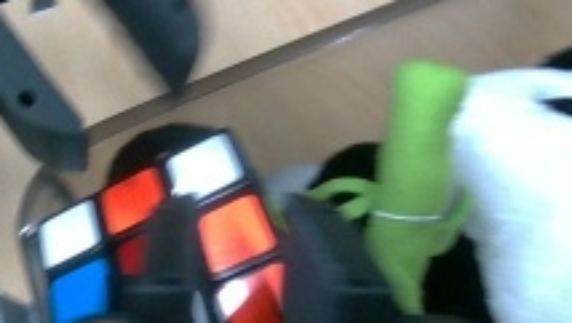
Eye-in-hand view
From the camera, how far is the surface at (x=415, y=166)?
about 6.0 in

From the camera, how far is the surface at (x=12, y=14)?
about 18.3 in

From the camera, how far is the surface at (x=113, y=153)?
about 7.4 in

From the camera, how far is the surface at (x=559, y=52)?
about 9.7 in

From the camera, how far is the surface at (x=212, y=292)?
about 4.4 in

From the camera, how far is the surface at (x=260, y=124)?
about 8.5 in

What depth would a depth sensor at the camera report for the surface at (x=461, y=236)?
about 7.1 in

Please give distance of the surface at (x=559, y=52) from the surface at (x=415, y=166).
about 5.0 in

